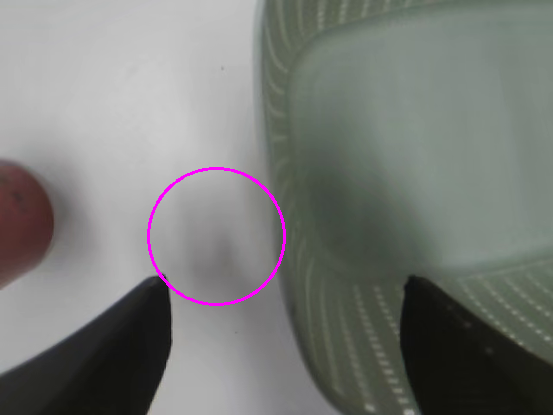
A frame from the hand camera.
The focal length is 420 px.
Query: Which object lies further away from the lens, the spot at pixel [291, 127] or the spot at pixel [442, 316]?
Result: spot at pixel [291, 127]
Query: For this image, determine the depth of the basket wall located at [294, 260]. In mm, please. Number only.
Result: 205
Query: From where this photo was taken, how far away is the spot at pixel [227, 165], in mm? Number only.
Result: 208
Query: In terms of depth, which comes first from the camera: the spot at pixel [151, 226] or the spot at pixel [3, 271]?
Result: spot at pixel [3, 271]
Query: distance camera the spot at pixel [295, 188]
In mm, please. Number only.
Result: 207
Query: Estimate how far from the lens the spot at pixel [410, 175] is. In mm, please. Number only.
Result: 210
